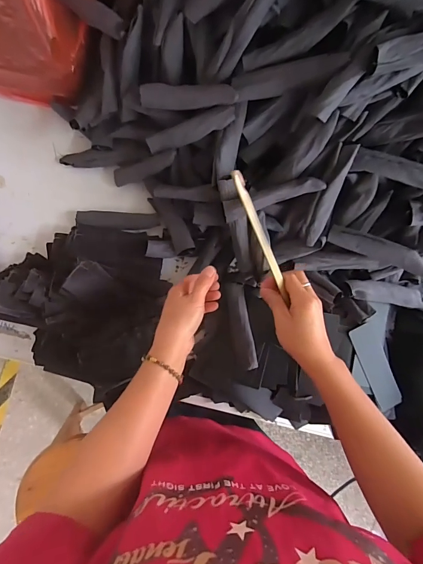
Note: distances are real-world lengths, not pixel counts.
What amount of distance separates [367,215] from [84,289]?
1.508 feet

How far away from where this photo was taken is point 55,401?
130.8 cm

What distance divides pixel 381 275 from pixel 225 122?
1.135ft

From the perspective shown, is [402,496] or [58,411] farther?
[58,411]

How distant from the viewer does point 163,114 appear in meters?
0.536

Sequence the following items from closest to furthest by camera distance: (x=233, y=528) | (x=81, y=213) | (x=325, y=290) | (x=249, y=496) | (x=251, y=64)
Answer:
(x=233, y=528) → (x=249, y=496) → (x=251, y=64) → (x=325, y=290) → (x=81, y=213)

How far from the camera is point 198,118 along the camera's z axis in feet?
1.635

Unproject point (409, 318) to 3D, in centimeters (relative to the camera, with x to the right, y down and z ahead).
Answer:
(36.8, 6.8, 64.7)

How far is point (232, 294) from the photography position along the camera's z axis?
0.603 metres

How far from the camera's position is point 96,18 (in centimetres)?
50.4

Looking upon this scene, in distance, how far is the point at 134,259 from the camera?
1.886 ft

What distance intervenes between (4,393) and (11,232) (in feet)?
3.197

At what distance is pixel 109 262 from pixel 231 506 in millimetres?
403

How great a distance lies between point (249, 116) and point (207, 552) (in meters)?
0.515

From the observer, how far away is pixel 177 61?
49.6 cm

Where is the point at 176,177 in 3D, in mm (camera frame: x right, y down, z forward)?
(-62, -178, 578)

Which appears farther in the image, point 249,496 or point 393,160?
point 393,160

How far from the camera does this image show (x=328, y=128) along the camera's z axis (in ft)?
1.493

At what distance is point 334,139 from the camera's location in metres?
0.482

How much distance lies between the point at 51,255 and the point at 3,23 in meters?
0.341

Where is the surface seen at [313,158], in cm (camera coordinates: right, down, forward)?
(14.3, -17.4, 48.8)

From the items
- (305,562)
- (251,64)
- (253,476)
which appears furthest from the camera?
(251,64)

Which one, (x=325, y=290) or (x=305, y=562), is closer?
(x=305, y=562)
